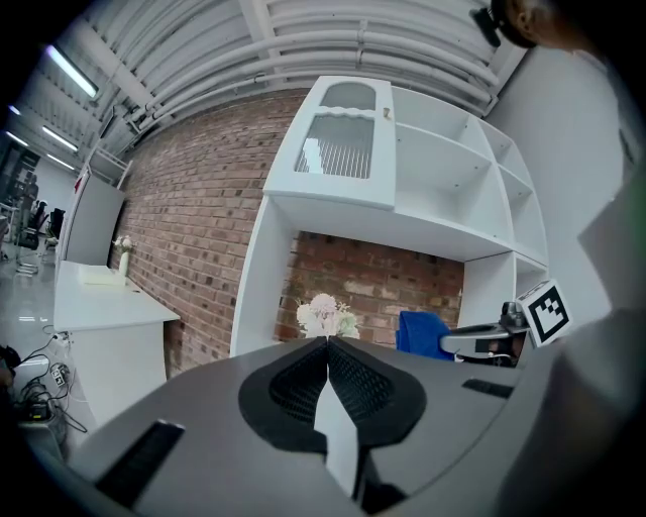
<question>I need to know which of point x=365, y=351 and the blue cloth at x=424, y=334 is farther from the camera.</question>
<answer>the blue cloth at x=424, y=334</answer>
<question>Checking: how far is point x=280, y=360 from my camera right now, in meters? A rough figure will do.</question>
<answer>0.07 meters</answer>
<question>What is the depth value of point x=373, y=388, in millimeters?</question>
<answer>62 millimeters</answer>
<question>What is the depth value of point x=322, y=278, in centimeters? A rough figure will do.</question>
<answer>61 centimeters</answer>
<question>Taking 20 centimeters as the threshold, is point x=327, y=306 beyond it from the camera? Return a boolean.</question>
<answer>true</answer>
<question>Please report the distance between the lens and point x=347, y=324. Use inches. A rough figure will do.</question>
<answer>13 inches</answer>
